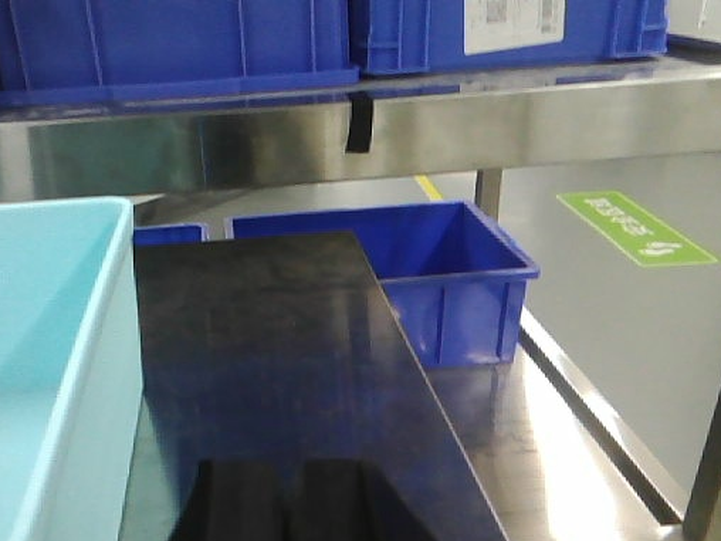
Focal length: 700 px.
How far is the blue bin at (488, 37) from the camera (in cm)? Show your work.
True size ≈ 31.6 cm
Edge pixels: (351, 37), (664, 37)
Size in the image = 664 - 351 = 313 px
Depth = focal length · true size / size in the image = 700 · 31.6 / 313 = 70.7 cm
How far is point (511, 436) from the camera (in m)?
1.04
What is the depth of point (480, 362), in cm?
122.1
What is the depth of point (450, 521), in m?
0.29
